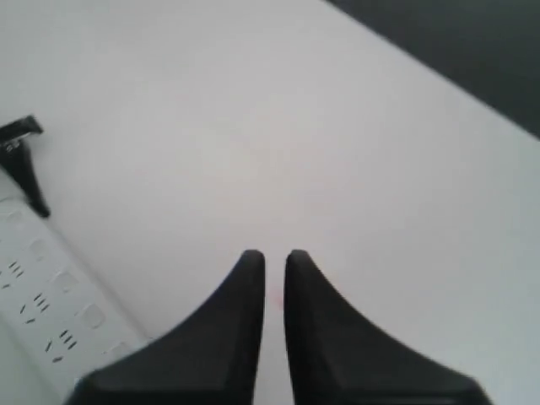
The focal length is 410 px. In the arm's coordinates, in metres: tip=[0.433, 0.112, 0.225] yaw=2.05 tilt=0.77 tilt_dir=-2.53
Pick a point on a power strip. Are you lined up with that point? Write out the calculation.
Power strip: pixel (51, 321)
Where the gripper would land, going straight down: (300, 343)
Offset right in the picture ≈ -0.201 m
Offset up in the picture ≈ 0.016 m
Picture right, in the arm's axes = (cos(yaw), sin(yaw)) = (cos(2.05), sin(2.05)) = (-0.461, 0.887)
Picture up, in the arm's axes = (-sin(yaw), cos(yaw)) = (-0.887, -0.461)
Move = offset right * picture right + offset up * picture up = -0.201 * (-0.461, 0.887) + 0.016 * (-0.887, -0.461) = (0.078, -0.186) m
New position = tip + move = (0.433, 0.112) + (0.078, -0.186) = (0.511, -0.074) m
Length of the move = sqrt(0.078^2 + (-0.186)^2) = 0.202 m
Lined up (within 0.02 m)? 0.202 >= 0.02, so no
